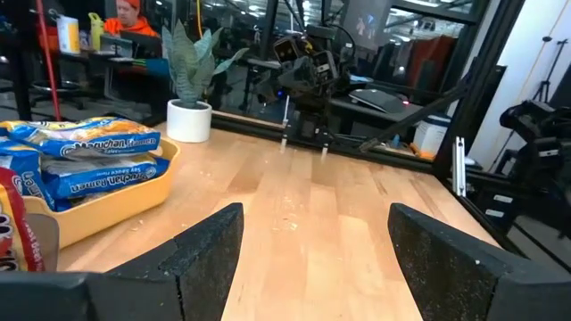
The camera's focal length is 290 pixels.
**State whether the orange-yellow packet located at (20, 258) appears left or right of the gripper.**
Left

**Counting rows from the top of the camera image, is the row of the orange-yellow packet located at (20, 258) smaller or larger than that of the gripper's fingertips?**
Larger

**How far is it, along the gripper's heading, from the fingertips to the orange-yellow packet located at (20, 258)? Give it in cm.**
About 6.0 cm

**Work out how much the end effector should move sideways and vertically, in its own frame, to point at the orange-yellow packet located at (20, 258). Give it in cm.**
Left: 18.8 cm and down: 6.9 cm

